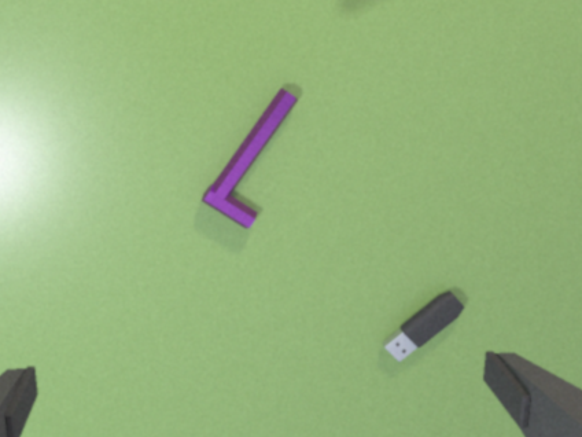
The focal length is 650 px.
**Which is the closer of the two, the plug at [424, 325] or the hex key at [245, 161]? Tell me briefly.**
The hex key, it seems.

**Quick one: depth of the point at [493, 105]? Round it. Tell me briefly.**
Its depth is about 0.30 metres.

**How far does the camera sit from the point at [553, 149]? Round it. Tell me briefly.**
Around 0.32 metres.

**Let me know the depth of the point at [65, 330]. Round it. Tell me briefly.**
About 0.31 metres from the camera.

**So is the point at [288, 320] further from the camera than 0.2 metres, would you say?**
Yes.

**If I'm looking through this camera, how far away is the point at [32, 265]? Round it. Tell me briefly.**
Around 0.29 metres.

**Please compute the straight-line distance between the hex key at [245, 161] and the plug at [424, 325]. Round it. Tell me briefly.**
They're about 0.12 metres apart.

